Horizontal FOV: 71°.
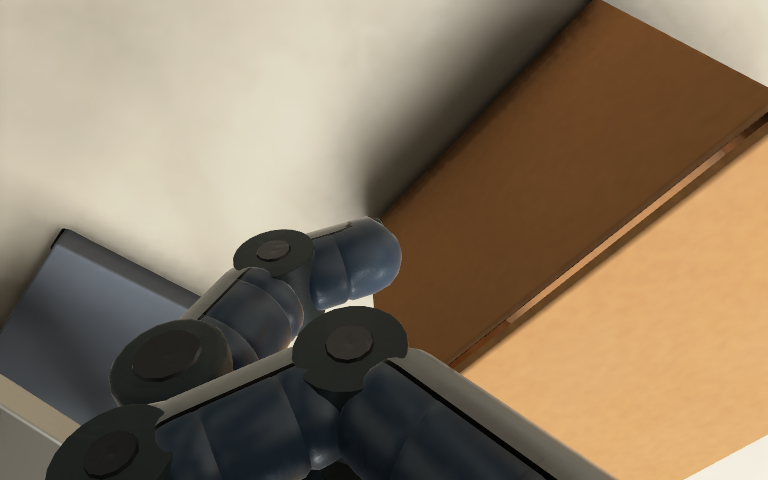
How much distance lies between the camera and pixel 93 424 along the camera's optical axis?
61mm

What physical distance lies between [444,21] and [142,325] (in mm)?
264

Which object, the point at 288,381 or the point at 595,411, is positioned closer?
the point at 288,381

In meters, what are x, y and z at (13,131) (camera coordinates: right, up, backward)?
(-0.200, 0.059, -0.291)

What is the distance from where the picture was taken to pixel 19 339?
1.155 ft

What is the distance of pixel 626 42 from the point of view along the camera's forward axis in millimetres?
228

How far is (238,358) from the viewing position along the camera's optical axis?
0.085m

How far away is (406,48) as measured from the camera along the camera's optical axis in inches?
10.98

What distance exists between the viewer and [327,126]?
30.1cm

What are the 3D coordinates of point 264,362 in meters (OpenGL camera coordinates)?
(-0.015, -0.015, -0.067)

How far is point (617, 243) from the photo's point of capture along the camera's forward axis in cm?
17.7

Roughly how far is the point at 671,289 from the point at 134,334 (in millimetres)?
317

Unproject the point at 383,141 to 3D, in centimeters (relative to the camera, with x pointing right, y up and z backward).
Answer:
(0.0, 5.6, -30.8)

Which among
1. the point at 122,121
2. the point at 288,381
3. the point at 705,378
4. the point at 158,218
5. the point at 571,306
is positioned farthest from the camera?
the point at 158,218

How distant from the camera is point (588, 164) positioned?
20.6 centimetres

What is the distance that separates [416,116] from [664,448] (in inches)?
8.02

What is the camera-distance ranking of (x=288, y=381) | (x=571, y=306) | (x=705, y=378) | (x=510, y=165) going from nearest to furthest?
(x=288, y=381) → (x=571, y=306) → (x=705, y=378) → (x=510, y=165)

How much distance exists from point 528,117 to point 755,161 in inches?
4.49

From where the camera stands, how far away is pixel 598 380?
21.2 centimetres

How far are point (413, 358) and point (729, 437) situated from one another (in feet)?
0.795

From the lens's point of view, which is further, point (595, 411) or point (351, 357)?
point (595, 411)

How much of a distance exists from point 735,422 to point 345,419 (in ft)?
0.789

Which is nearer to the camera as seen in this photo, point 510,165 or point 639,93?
point 639,93
